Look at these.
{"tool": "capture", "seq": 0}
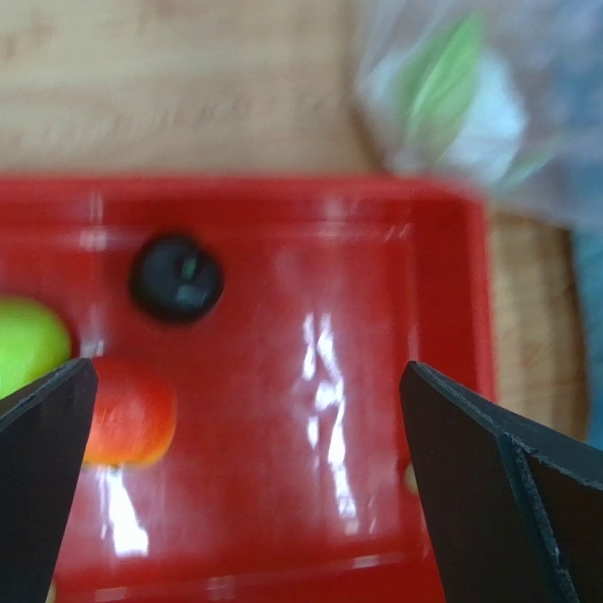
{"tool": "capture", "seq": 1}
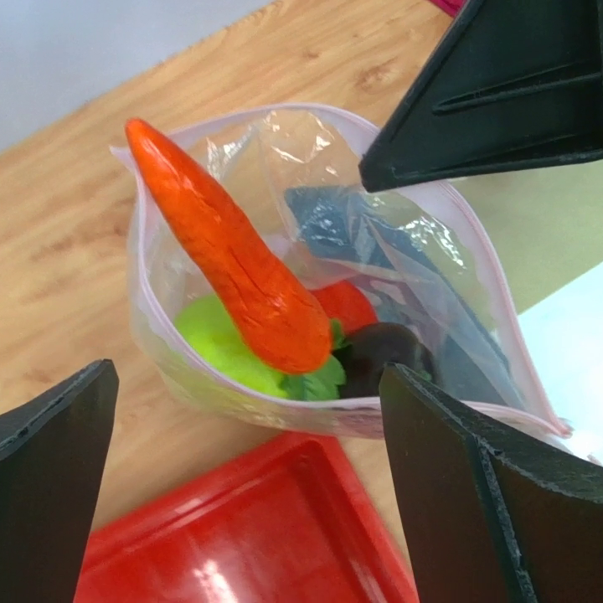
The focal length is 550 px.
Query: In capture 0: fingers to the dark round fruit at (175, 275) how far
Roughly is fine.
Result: 20 cm
